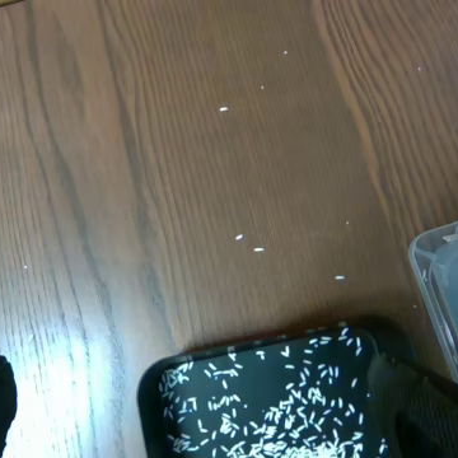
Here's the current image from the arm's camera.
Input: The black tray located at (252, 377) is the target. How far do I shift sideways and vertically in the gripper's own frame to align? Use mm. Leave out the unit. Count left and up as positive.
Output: (-49, -165)
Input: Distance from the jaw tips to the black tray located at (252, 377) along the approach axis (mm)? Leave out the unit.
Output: 160
